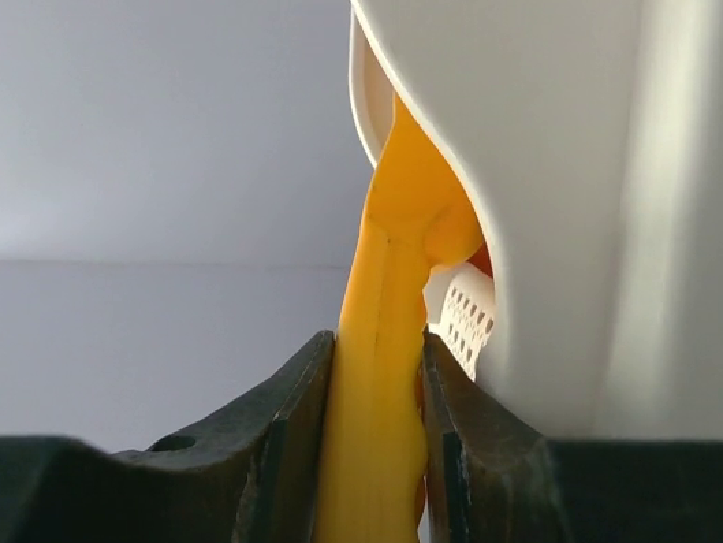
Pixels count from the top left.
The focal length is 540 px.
Between point (178, 287) and point (219, 290), how far is it (m)?
0.070 m
Any idea how far point (196, 182) is from point (310, 488) (m)?
0.697 m
closer to camera: point (196, 182) or point (451, 112)?
point (451, 112)
Tell which is farther away: point (219, 290) or point (164, 56).
point (219, 290)
